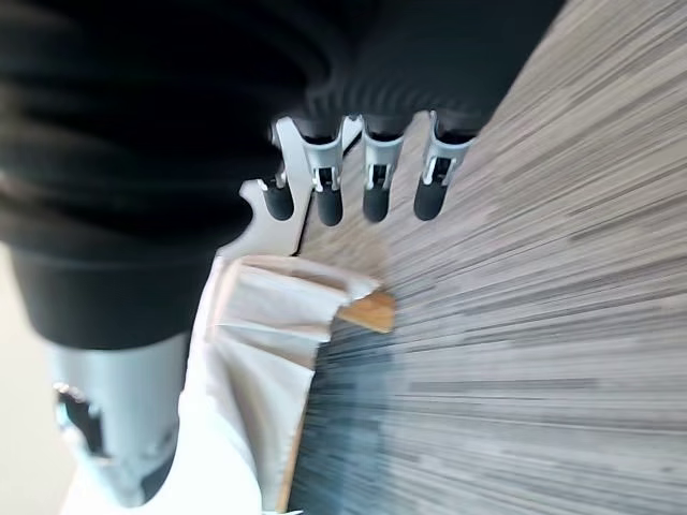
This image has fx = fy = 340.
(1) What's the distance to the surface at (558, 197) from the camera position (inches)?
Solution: Estimated at 29.3 in.
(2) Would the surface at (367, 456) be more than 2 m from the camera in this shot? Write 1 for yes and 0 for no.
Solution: 0
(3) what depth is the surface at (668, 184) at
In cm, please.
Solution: Looks like 57.7 cm.
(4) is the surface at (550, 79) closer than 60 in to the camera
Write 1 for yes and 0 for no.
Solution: 1
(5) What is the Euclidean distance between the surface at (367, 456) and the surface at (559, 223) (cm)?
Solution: It comes to 79.4 cm.
